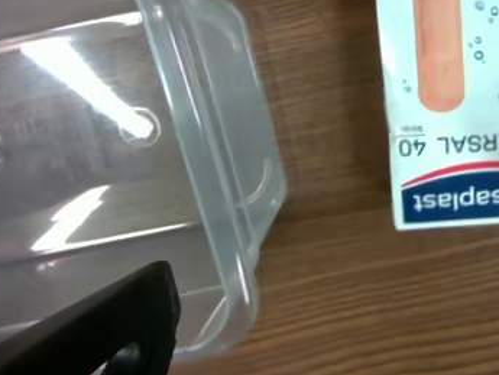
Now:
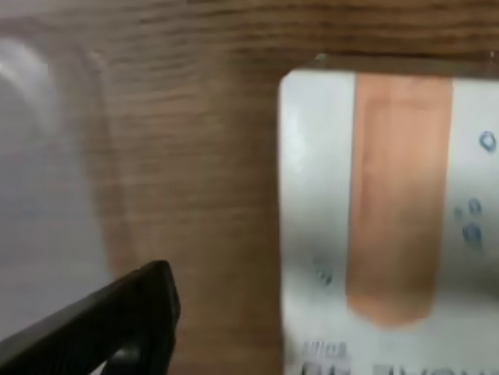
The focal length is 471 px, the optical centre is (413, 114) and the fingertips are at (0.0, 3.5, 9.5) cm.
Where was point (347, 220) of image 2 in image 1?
[415, 55]
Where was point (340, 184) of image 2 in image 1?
[410, 37]
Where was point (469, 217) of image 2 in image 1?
[476, 46]
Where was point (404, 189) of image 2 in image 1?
[441, 34]
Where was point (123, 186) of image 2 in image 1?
[278, 82]
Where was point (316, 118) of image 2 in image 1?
[394, 4]
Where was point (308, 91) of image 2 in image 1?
out of view
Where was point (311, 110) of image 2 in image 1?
[392, 1]
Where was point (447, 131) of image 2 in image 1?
[459, 2]
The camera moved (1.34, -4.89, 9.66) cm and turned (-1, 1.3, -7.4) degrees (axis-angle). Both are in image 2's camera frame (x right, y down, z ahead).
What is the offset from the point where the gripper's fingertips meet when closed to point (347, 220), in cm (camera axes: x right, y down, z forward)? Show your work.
In image 1: (415, 55)
Lens distortion: small
Without the rotation = (415, 55) rotated by (1, -1.3, 7.4) degrees = (412, 47)
Parallax in y = 47 - 220 = -173 px
Pixels from centre = 47 - 114 = -67 px
Depth = (focal length * move down - pixels from centre * move ahead) / parallax = (471 * (-4.89) - (-67) * 9.66) / (-173) = (-2303.19 - (-647.22)) / (-173) = -1655.97 / (-173) = 9.6 cm
Right of the camera = (x - centre x) * depth / focal length = (347 - 413) * 9.6 / 471 = -1.3 cm
Down from the camera = (y - centre y) * depth / focal length = (220 - 114) * 9.6 / 471 = 2.2 cm
From the fingertips = (right, down, depth) - fingertips = (-1.3, 2.2, 9.6) - (0.0, 3.5, 9.5) = (-1.3, -1.3, 0.1) cm
Between the fingers? maybe
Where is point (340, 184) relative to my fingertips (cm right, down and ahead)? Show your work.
In image 1: (410, 37)
Lens distortion: small
Without the rotation = (410, 37) rotated by (1, -1.3, 7.4) degrees = (410, 28)
Parallax in y = 28 - 184 = -156 px
Pixels from centre = 28 - 114 = -86 px
Depth = (focal length * move down - pixels from centre * move ahead) / parallax = (471 * (-4.89) - (-86) * 9.66) / (-156) = (-2303.19 - (-830.76)) / (-156) = -1472.43 / (-156) = 9.4 cm
Right of the camera = (x - centre x) * depth / focal length = (340 - 413) * 9.4 / 471 = -1.5 cm
Down from the camera = (y - centre y) * depth / focal length = (184 - 114) * 9.4 / 471 = 1.4 cm
From the fingertips = (right, down, depth) - fingertips = (-1.5, 1.4, 9.4) - (0.0, 3.5, 9.5) = (-1.5, -2.1, -0.1) cm
Between the fingers? no
